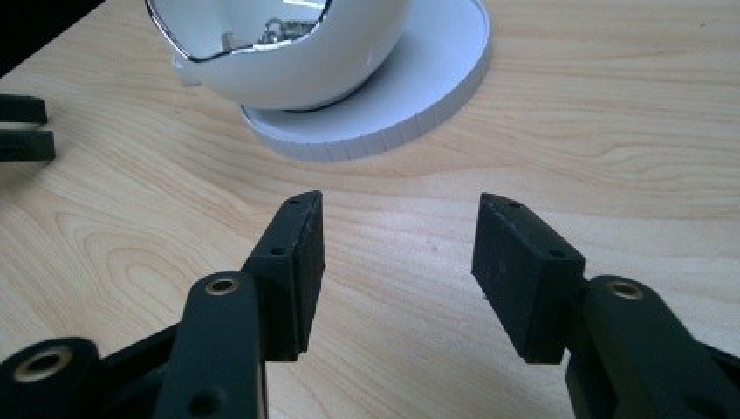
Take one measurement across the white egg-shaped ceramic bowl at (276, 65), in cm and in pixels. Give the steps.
True span ≈ 10.3 cm
Edges: (175, 54), (388, 54)
Span in pixels = 388 - 175 = 213 px
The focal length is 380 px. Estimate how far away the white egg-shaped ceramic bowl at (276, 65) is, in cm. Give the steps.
Depth = focal length · true span / span in pixels = 380 · 10.3 / 213 = 18.4 cm
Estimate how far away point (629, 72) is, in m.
0.191
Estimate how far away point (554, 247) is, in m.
0.077
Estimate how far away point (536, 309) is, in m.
0.077
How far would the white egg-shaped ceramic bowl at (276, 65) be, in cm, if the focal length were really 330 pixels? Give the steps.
Depth = focal length · true span / span in pixels = 330 · 10.3 / 213 = 16.0 cm
